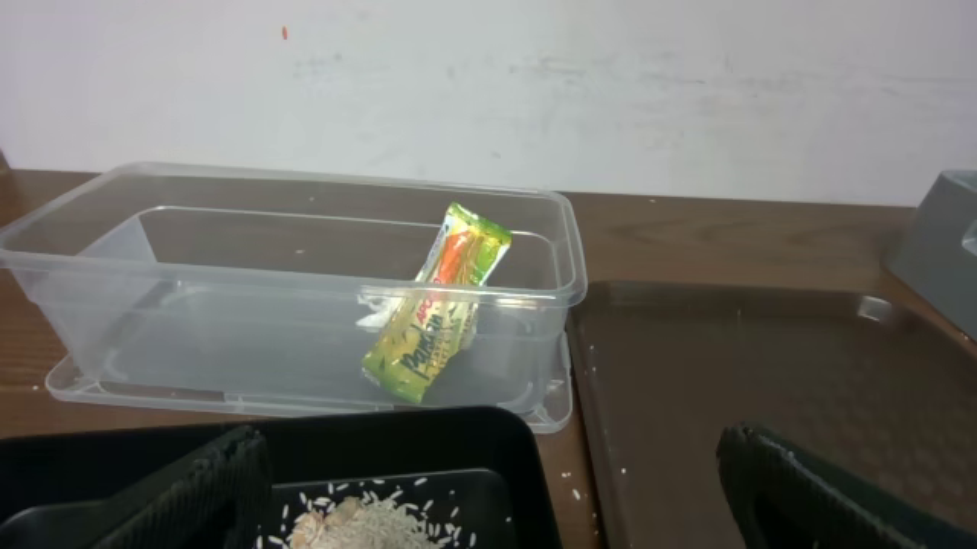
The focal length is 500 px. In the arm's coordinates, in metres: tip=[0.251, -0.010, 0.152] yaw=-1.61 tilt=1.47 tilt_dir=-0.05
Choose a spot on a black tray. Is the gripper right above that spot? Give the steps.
Black tray: pixel (463, 447)
Going straight down, the gripper lands: below the image
Offset right in the image ≈ -0.004 m
Offset up in the image ≈ 0.117 m
Image right, in the arm's axes = (cos(yaw), sin(yaw)) = (cos(-1.61), sin(-1.61)) = (-0.039, -0.999)
Image up, in the arm's axes = (-sin(yaw), cos(yaw)) = (0.999, -0.039)
Move = offset right × image right + offset up × image up = -0.004 × (-0.039, -0.999) + 0.117 × (0.999, -0.039) = (0.117, -0.001) m
New position = tip + move = (0.251, -0.010) + (0.117, -0.001) = (0.368, -0.011) m
Length of the move = √(0.117² + (-0.001)²) = 0.117 m
Lined up (within 0.02 m)? 0.117 ≥ 0.02, so no
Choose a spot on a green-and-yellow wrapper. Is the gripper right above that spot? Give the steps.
Green-and-yellow wrapper: pixel (425, 334)
Going straight down, the gripper lands: below the image
Offset right in the image ≈ -0.029 m
Offset up in the image ≈ 0.155 m
Image right, in the arm's axes = (cos(yaw), sin(yaw)) = (cos(-1.61), sin(-1.61)) = (-0.039, -0.999)
Image up, in the arm's axes = (-sin(yaw), cos(yaw)) = (0.999, -0.039)
Move = offset right × image right + offset up × image up = -0.029 × (-0.039, -0.999) + 0.155 × (0.999, -0.039) = (0.156, 0.023) m
New position = tip + move = (0.251, -0.010) + (0.156, 0.023) = (0.407, 0.013) m
Length of the move = √(0.156² + 0.023²) = 0.158 m
Lined up (within 0.02 m)? 0.158 ≥ 0.02, so no
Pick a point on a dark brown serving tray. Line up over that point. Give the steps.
Dark brown serving tray: pixel (826, 365)
Going straight down, the gripper lands: below the image
Offset right in the image ≈ 0.262 m
Offset up in the image ≈ 0.212 m
Image right, in the arm's axes = (cos(yaw), sin(yaw)) = (cos(-1.61), sin(-1.61)) = (-0.039, -0.999)
Image up, in the arm's axes = (-sin(yaw), cos(yaw)) = (0.999, -0.039)
Move = offset right × image right + offset up × image up = 0.262 × (-0.039, -0.999) + 0.212 × (0.999, -0.039) = (0.202, -0.270) m
New position = tip + move = (0.251, -0.010) + (0.202, -0.270) = (0.453, -0.280) m
Length of the move = √(0.202² + (-0.270)²) = 0.337 m
Already lined up (within 0.02 m)? 0.337 ≥ 0.02, so no
